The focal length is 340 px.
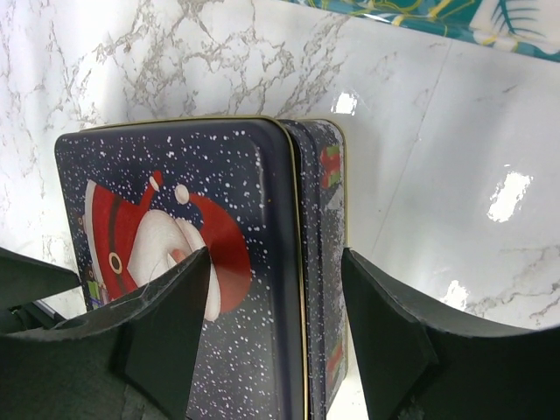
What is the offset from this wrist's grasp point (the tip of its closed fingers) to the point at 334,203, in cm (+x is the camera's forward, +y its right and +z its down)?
(1.7, 2.9, -2.4)

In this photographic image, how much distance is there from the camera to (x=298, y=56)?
18.2cm

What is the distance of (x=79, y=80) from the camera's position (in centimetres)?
26.9

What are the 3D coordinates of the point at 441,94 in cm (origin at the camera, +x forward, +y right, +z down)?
(15.6, 7.5, -5.3)

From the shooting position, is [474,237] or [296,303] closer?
[296,303]

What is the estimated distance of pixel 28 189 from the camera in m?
0.346

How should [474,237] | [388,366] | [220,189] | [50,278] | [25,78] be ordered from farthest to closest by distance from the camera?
[25,78], [50,278], [474,237], [220,189], [388,366]

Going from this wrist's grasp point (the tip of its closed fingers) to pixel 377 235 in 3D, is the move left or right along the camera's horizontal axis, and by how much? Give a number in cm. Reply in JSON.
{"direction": "right", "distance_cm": 5.6}

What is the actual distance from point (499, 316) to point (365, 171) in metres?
0.098

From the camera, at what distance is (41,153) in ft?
1.046

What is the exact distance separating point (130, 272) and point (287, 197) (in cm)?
11.5

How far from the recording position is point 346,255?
14.1 cm

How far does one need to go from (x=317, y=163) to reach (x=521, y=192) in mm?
93

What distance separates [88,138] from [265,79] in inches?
4.01

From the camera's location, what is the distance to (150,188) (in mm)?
164

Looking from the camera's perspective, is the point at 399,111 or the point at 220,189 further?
the point at 399,111

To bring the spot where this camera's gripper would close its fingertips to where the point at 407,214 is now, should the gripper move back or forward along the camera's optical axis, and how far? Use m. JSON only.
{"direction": "forward", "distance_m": 0.028}

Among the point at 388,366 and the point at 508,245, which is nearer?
the point at 388,366

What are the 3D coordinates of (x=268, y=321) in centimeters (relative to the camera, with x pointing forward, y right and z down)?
(14.5, -0.4, 4.7)

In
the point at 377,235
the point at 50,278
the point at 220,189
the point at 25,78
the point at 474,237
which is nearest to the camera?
the point at 220,189

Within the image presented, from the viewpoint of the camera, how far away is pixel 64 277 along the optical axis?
0.237m

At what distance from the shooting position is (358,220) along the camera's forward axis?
0.190 meters

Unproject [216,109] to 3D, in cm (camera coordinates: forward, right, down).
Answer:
(21.5, -3.9, -6.4)

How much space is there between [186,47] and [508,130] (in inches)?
7.26

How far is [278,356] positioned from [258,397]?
0.104 ft

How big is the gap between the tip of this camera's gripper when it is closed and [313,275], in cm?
1.9

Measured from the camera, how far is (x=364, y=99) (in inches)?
6.80
